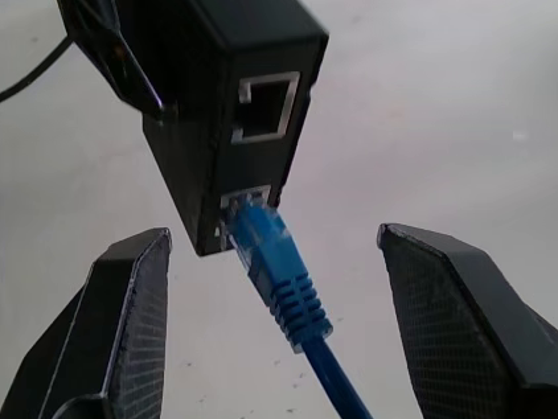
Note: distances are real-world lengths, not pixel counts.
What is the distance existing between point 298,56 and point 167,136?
0.038 metres

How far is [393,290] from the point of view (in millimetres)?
110

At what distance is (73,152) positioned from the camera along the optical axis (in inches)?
10.83

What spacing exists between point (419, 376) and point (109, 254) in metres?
0.058

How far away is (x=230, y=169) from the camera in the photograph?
0.320 feet

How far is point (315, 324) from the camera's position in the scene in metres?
0.091

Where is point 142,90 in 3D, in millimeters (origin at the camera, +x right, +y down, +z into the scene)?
(-26, -23, 98)

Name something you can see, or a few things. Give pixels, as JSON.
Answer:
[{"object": "blue Ethernet cable", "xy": [278, 272]}]

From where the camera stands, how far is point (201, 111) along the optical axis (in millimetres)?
91

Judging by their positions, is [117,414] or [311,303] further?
[311,303]

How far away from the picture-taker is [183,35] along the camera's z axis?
0.088 m

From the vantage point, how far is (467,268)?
0.252ft

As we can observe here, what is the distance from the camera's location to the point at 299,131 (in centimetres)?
9.9

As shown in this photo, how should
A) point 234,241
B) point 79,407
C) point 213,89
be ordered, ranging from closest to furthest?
point 79,407 < point 213,89 < point 234,241

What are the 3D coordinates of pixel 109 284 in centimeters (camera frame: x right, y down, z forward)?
(-2.5, 1.1, 7.5)

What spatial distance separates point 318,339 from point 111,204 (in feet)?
0.625

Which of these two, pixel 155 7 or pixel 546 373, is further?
pixel 155 7
